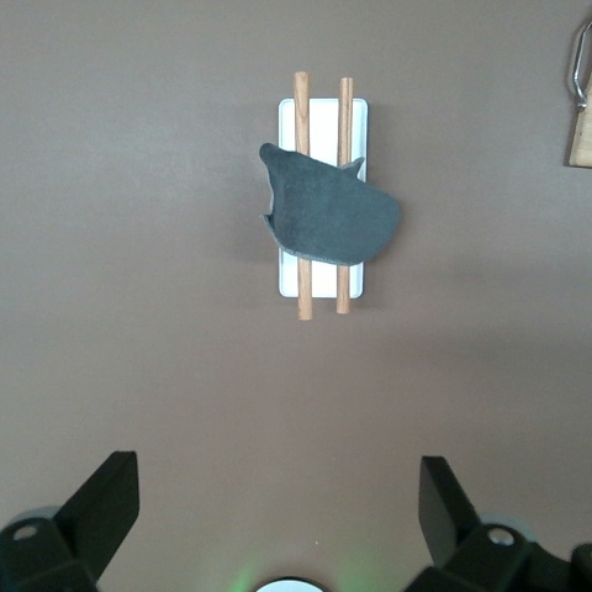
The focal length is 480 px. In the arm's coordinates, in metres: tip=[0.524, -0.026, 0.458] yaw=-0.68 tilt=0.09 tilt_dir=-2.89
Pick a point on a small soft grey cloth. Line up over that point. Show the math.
Small soft grey cloth: at (329, 218)
Going straight down, the gripper lands at: (321, 295)
Gap right in the picture: about 0.013 m
Gap up in the picture: about 0.092 m
Picture right, in the arm's axes = (cos(yaw), sin(yaw)) = (cos(-0.68), sin(-0.68)) = (0.778, -0.629)
Picture up, in the arm's axes = (-sin(yaw), cos(yaw)) = (0.629, 0.778)
Move = gap right * picture right + gap up * picture up = 0.013 * (0.778, -0.629) + 0.092 * (0.629, 0.778) = (0.068, 0.063) m
Goal = tip + move = (0.524, -0.026) + (0.068, 0.063) = (0.592, 0.037) m
Length of the move = sqrt(0.068^2 + 0.063^2) = 0.093 m
Lined up already (within 0.02 m)? 0.093 >= 0.02, so no
